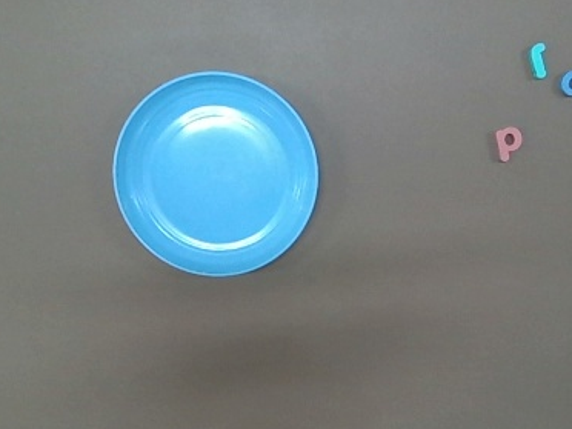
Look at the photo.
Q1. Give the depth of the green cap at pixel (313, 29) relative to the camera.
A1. No green cap visible.

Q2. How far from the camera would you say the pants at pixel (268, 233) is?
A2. Pants not found.

